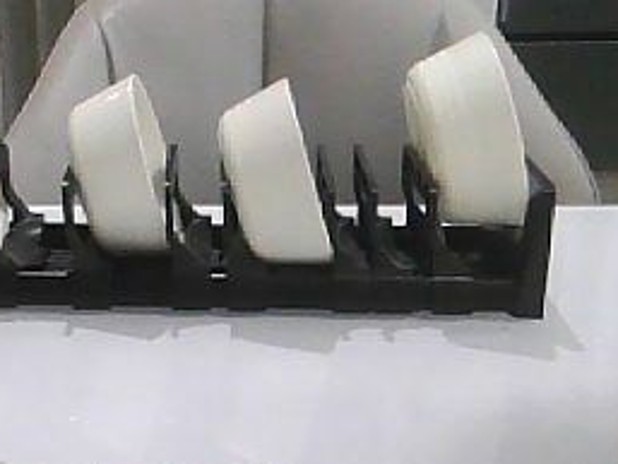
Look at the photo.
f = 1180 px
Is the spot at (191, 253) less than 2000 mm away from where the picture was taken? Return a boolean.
true

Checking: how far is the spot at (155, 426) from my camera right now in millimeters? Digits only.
565

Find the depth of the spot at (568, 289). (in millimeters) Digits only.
767

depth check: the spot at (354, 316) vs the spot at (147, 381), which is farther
spot at (354, 316)

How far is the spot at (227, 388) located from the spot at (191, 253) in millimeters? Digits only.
118

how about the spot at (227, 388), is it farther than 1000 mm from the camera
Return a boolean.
false

